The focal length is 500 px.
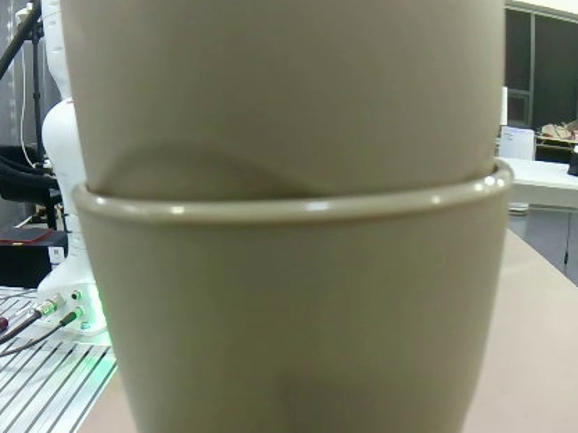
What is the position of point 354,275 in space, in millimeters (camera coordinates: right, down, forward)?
(8, 7, 60)

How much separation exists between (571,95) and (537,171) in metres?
4.647

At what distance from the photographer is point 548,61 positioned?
5450 millimetres

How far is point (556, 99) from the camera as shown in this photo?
5548 mm

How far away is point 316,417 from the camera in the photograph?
67 millimetres

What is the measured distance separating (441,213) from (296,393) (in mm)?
31

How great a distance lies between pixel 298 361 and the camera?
64 millimetres

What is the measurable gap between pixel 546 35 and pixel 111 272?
6644 mm

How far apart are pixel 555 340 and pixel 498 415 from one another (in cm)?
18.2

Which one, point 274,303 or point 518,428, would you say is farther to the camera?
point 518,428

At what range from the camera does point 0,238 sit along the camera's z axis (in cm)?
211.8

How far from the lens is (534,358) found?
47.8 cm

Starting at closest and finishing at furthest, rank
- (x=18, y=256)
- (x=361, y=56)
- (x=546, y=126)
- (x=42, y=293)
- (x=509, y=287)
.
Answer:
(x=361, y=56), (x=509, y=287), (x=42, y=293), (x=18, y=256), (x=546, y=126)

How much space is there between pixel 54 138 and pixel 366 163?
0.680 metres

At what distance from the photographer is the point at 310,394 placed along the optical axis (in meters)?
0.066

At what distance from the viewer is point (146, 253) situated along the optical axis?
0.062 meters

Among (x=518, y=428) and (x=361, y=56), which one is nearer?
(x=361, y=56)

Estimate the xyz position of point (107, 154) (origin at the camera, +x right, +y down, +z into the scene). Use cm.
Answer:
(-2.4, -0.8, 6.3)

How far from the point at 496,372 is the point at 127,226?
482mm

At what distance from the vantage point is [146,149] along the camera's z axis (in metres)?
0.059

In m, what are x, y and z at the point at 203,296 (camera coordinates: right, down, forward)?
(-0.011, 0.010, 0.062)

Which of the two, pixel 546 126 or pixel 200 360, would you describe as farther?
pixel 546 126

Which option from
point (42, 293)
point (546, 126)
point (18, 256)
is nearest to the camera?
point (42, 293)
